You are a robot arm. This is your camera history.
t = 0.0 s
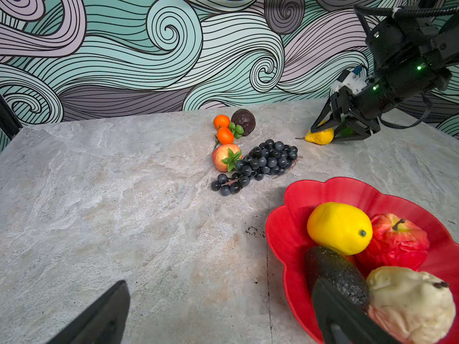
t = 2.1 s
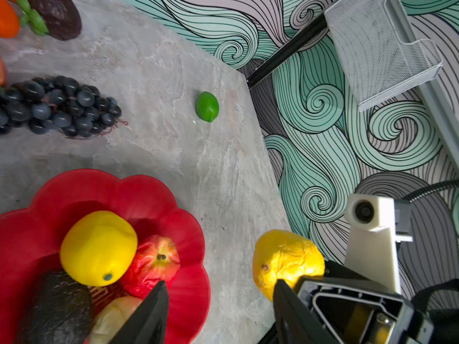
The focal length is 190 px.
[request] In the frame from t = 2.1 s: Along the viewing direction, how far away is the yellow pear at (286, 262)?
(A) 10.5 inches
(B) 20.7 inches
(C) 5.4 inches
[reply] C
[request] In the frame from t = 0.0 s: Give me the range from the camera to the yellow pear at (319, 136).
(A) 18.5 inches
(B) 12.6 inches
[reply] A
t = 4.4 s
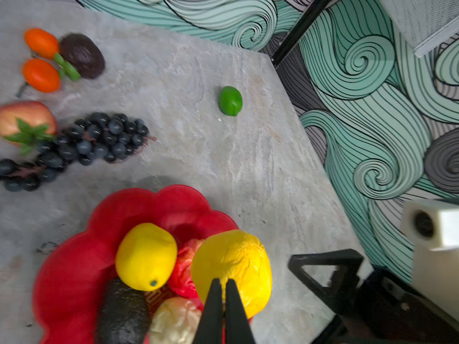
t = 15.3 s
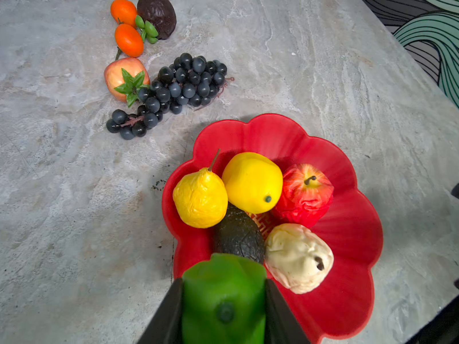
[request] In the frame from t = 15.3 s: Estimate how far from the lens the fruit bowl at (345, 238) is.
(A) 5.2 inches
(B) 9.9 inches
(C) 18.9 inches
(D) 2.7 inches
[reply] B
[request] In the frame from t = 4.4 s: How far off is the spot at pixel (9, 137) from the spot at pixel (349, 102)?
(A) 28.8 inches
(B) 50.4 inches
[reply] A
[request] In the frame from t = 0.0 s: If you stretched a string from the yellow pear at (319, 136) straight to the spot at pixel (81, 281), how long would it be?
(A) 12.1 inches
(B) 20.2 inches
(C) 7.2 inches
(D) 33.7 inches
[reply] B
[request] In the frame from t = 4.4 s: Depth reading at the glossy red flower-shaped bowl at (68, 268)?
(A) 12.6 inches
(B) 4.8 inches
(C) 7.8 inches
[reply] C
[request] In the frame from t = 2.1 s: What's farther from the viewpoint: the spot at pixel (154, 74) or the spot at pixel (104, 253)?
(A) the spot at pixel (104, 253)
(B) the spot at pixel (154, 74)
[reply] B
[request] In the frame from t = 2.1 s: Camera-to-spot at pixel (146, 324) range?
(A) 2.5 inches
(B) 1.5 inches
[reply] A
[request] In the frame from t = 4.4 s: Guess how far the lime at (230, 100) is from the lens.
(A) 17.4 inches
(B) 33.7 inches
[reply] A
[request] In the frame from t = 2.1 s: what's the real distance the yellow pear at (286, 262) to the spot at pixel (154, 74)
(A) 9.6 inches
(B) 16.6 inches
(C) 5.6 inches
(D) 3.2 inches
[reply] B
